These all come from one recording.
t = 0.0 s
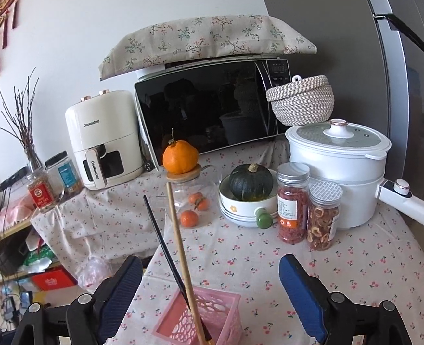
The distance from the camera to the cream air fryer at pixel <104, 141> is 52 centimeters.
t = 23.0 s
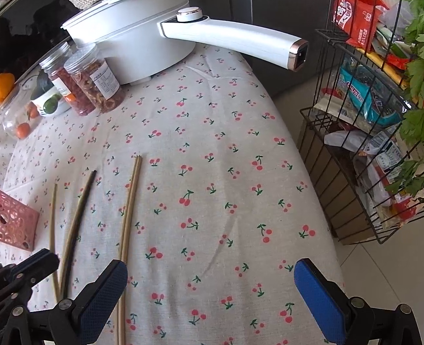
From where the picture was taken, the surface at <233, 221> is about 18 centimeters away.
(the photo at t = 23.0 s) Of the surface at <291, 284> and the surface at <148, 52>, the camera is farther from the surface at <148, 52>.
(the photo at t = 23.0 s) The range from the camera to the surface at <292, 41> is 16 centimeters.
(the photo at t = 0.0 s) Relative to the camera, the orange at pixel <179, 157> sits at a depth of 41 centimeters.
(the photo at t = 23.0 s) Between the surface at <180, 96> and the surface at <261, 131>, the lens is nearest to the surface at <261, 131>.
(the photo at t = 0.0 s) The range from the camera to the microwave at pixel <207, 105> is 52 centimeters.
